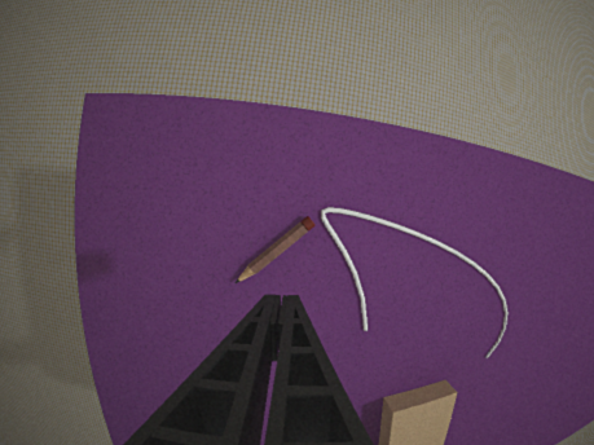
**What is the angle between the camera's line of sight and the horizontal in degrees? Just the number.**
77

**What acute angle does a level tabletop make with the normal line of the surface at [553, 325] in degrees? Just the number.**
90

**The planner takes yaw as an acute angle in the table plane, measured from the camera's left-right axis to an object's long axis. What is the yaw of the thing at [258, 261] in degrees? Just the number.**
39

